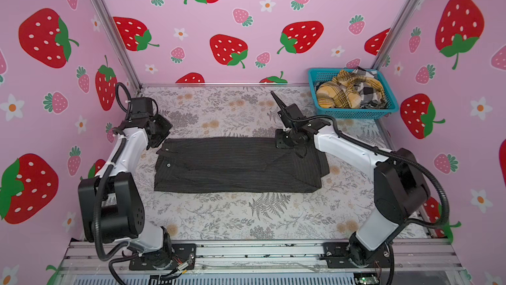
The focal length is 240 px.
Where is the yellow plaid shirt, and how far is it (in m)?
(342, 91), 1.073 m
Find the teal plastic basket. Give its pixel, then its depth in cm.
(338, 92), 106.0 cm
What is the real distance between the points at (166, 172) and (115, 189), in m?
0.49
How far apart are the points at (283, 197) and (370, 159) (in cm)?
44.4
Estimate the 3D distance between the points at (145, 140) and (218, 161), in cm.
39.1
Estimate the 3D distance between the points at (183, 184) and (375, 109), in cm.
84.3
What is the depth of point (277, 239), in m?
0.79
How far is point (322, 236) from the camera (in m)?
0.80
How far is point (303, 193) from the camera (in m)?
0.88
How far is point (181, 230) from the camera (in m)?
0.81
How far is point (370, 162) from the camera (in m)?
0.50
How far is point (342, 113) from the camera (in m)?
1.05
